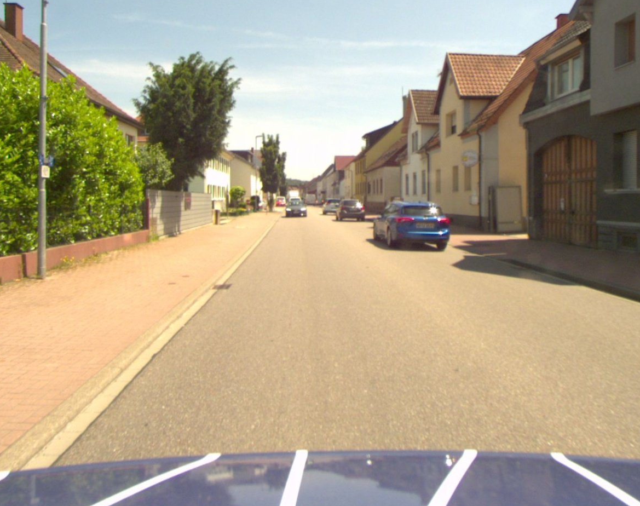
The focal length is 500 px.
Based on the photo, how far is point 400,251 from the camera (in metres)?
14.9

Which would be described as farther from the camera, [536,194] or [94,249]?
[536,194]

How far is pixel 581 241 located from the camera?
15590 mm

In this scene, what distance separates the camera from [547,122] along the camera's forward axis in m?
16.7

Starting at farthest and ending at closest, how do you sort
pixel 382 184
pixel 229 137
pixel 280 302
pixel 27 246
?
pixel 382 184 > pixel 229 137 > pixel 27 246 > pixel 280 302

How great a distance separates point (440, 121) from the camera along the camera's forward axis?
2833 cm

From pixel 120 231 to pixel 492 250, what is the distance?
1132cm

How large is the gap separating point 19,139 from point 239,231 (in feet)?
46.8

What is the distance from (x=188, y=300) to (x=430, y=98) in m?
30.0

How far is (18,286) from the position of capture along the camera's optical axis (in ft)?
28.2

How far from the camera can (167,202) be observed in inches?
714

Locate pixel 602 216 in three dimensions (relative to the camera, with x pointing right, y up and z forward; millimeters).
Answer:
(7811, 1083, 14130)

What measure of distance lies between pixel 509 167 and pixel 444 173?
6.15 meters

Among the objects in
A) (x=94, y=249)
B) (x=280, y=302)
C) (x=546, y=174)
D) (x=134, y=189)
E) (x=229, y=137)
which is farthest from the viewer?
(x=229, y=137)

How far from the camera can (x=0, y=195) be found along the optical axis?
8.20m

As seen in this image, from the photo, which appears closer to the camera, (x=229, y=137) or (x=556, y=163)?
(x=556, y=163)

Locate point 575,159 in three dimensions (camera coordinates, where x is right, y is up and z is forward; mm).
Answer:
(7995, 2996, 15761)

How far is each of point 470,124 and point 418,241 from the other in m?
12.9

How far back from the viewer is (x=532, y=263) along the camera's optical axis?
12.6 m

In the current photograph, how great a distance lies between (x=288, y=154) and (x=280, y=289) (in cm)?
4976

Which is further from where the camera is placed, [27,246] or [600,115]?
[600,115]

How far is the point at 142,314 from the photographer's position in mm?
7129

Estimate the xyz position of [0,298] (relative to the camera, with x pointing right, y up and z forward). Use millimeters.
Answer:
(-5102, -699, 7844)
